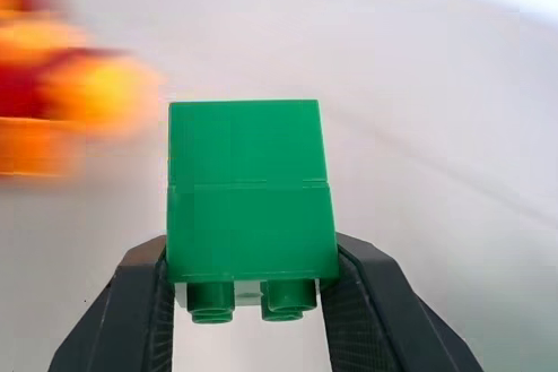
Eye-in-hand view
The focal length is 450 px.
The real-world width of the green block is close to 3.2 centimetres.
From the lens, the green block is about 8.7 centimetres away.
